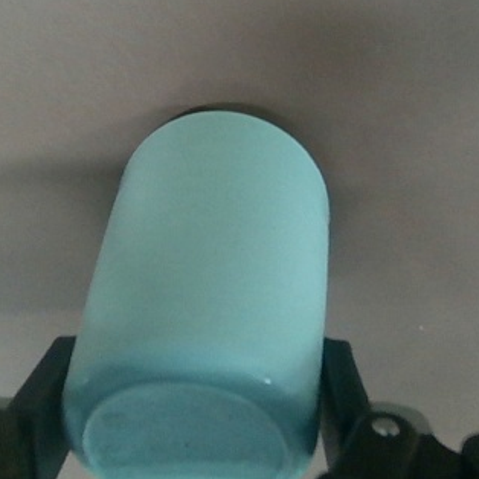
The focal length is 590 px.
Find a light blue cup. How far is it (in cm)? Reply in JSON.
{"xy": [191, 395], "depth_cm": 12.2}
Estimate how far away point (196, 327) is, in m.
0.126
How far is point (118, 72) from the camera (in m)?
0.182
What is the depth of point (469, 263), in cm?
20.9
